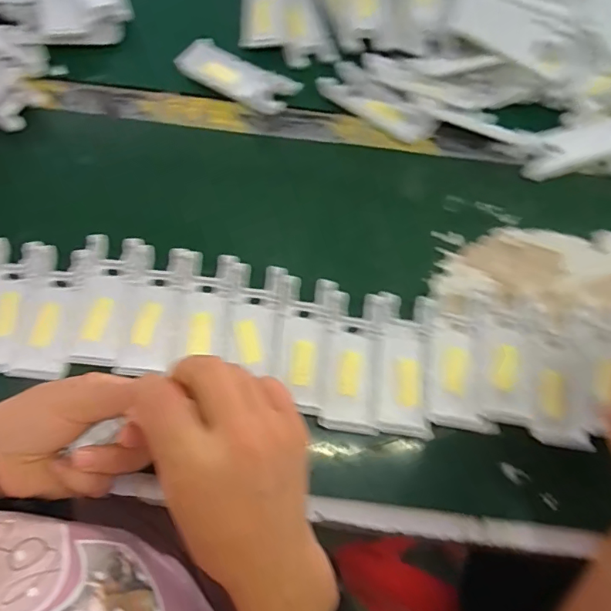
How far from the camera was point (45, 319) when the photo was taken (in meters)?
0.346

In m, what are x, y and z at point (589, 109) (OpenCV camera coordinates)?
(0.253, -0.175, 0.477)

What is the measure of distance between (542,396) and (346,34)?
1.205ft

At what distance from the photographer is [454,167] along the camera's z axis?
44.5 cm

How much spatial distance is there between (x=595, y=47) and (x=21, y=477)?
585 mm

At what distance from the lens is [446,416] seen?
35.3 cm

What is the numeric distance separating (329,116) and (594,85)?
239 millimetres

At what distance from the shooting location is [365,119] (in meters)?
0.455

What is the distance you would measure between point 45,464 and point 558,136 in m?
0.489

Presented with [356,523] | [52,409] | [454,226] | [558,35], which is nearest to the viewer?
[52,409]

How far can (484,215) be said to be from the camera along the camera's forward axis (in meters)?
0.429

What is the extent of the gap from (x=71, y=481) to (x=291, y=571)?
0.144 m

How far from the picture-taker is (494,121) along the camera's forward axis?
1.521 feet

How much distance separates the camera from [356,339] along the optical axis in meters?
0.367

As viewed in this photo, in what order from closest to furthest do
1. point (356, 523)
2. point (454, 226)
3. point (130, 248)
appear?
point (356, 523) < point (130, 248) < point (454, 226)

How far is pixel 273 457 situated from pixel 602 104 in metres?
0.458

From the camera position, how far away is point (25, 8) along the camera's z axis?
1.458ft

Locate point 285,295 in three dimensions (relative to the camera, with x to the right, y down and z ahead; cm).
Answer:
(-1.8, -0.6, 36.9)

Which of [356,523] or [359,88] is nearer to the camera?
[356,523]

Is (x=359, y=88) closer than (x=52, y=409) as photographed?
No

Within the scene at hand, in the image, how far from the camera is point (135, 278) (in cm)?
36.7

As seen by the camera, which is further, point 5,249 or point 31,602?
point 5,249

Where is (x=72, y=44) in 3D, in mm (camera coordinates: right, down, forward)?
(-226, -249, 445)
